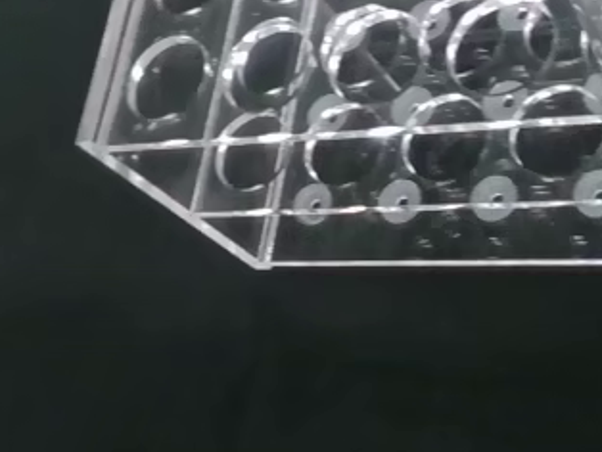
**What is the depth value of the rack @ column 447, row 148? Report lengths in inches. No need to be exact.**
About 11 in

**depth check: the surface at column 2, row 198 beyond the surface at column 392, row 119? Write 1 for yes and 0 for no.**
1

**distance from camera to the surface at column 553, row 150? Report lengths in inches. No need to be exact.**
About 10 in

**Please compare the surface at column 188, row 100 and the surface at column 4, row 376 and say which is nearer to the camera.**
The surface at column 188, row 100

